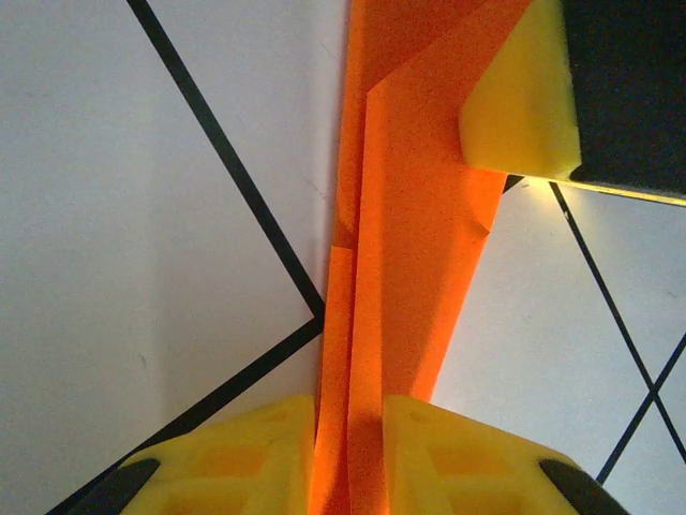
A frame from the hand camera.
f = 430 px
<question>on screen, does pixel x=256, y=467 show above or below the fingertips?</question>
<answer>Below</answer>
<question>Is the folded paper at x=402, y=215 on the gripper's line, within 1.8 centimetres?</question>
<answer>No</answer>
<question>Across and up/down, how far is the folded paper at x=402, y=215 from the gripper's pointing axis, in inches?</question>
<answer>Right 0.5 inches, then up 1.4 inches</answer>
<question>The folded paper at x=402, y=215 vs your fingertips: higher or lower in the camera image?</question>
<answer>Higher</answer>
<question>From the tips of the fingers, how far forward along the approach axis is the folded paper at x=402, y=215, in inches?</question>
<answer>1.3 inches</answer>
